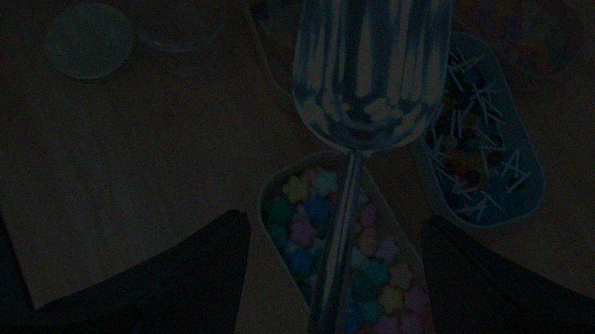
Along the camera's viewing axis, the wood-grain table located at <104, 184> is 41.9 centimeters out.
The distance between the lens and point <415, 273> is 38.6 centimeters.
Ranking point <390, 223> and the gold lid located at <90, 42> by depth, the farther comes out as the gold lid located at <90, 42>.
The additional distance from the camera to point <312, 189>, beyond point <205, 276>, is 29.1 centimeters.
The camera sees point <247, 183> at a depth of 42.4 centimeters.
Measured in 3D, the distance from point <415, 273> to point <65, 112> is 35.2 centimeters.
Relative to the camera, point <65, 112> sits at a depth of 43.7 centimeters.
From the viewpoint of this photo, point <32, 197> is 41.4 centimeters away.
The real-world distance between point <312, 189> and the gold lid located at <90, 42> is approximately 25.6 centimeters.
